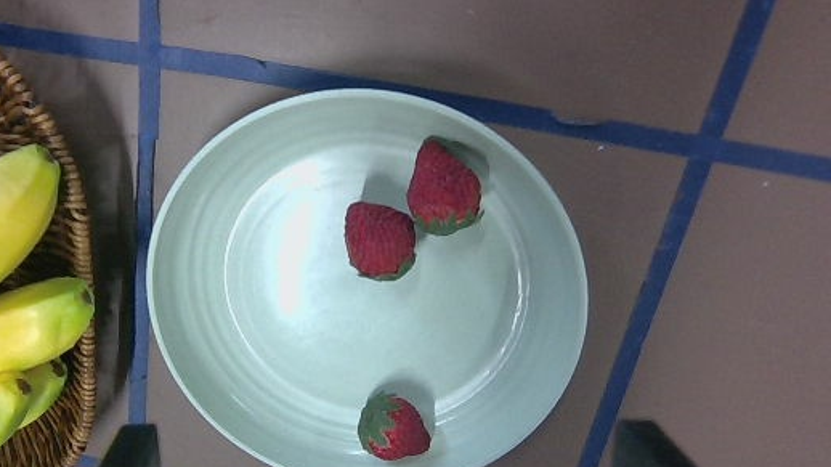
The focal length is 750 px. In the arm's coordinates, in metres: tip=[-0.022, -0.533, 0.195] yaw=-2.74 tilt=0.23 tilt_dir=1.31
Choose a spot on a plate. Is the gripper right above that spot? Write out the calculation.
Plate: at (276, 339)
Spot straight below the gripper: (420, 202)
Gap right in the picture ≈ -0.069 m
Gap up in the picture ≈ -0.080 m
Picture right, in the arm's axes = (cos(yaw), sin(yaw)) = (cos(-2.74), sin(-2.74)) = (-0.920, -0.391)
Picture up, in the arm's axes = (-sin(yaw), cos(yaw)) = (0.391, -0.920)
Move = gap right × picture right + gap up × picture up = -0.069 × (-0.920, -0.391) + (-0.080) × (0.391, -0.920) = (0.032, 0.101) m
Goal = tip + move = (-0.022, -0.533) + (0.032, 0.101) = (0.010, -0.432) m
Distance to move = √(0.032² + 0.101²) = 0.106 m
Lined up (within 0.02 m)? 0.106 ≥ 0.02, so no
